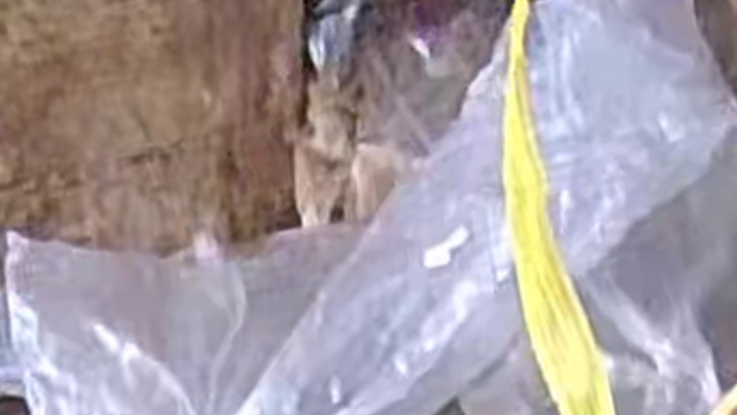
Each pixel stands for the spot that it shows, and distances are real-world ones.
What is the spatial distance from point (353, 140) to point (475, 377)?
1.472ft

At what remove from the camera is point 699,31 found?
1.610 m

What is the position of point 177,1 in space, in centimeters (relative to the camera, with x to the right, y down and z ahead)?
(-20.2, -21.7, 173.1)

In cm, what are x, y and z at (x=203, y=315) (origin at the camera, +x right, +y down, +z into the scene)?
(-16.8, 10.9, 166.4)

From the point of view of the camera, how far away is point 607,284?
1.444 metres

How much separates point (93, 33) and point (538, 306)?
911 mm

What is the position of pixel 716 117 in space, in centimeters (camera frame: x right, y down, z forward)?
(30.7, -8.0, 144.4)

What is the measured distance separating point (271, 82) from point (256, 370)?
1.179 feet

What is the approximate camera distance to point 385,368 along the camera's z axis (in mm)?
1511

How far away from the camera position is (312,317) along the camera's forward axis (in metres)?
1.594

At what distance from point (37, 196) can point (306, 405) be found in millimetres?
448

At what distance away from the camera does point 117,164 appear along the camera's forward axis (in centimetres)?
181.9

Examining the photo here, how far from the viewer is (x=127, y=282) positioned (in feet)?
5.445

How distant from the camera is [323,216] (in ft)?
6.265

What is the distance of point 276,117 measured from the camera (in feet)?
6.163

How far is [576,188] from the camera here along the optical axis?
55.78 inches

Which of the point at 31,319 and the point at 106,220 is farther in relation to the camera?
the point at 106,220

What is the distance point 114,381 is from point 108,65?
1.143ft

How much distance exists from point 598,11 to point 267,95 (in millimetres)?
433
